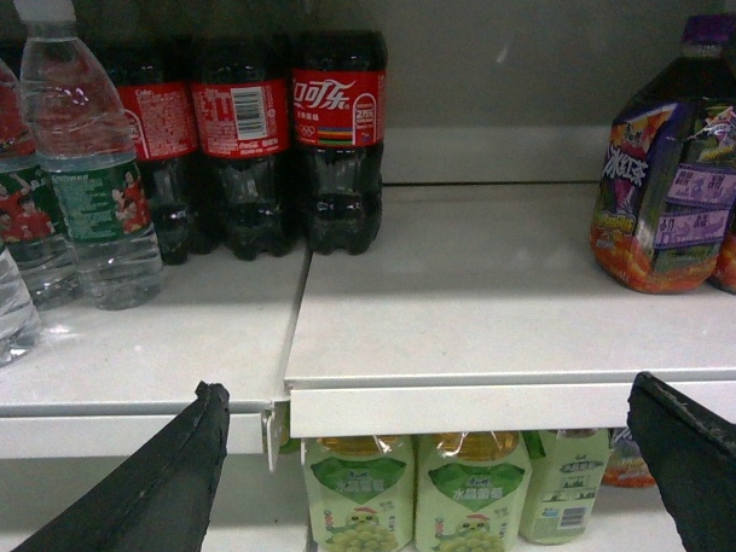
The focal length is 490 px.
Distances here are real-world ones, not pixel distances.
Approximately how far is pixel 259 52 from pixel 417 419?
11.79 inches

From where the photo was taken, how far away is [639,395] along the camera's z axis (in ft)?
0.311

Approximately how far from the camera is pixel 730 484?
0.236 ft

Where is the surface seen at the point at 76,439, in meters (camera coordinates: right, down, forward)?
(-0.179, 0.101, 0.299)

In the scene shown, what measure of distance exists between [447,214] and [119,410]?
0.364 metres

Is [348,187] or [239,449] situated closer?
[239,449]

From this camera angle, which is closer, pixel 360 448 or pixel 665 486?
pixel 665 486

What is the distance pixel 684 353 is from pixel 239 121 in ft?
1.184

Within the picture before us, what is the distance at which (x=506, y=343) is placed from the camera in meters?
0.322

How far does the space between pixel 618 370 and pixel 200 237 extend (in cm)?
36.2

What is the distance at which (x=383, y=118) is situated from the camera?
411 mm

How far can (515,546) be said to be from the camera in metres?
0.441

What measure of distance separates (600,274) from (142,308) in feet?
1.238

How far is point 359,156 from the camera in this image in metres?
0.402

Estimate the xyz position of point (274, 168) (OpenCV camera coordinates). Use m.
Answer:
(-0.079, -0.092, 0.417)

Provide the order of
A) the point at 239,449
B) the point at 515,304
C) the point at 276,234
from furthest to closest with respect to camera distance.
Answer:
the point at 276,234 → the point at 515,304 → the point at 239,449

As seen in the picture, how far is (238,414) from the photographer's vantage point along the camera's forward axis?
299 mm

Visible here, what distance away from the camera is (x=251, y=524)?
48.6 centimetres

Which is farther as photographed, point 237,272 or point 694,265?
point 237,272

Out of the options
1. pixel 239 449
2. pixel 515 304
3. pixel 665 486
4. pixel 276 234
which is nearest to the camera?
pixel 665 486

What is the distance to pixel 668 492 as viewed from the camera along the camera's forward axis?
8.8cm

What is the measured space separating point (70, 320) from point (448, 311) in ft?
0.947

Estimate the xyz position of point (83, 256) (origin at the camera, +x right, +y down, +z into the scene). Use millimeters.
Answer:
(-210, -14, 362)
